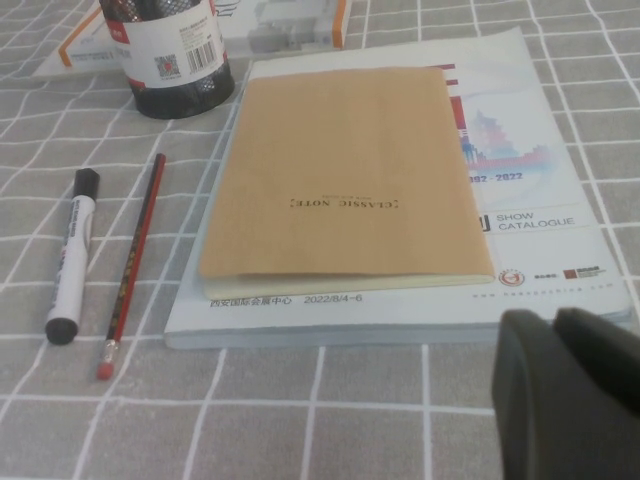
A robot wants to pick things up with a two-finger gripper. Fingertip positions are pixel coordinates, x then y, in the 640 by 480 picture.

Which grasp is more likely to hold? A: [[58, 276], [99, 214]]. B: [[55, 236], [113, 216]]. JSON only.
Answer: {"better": "B", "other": "too_narrow"}

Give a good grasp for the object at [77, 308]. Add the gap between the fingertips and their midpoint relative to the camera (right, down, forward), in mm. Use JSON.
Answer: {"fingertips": [[51, 254], [110, 241]], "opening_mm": 35, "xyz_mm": [-138, 1, 363]}

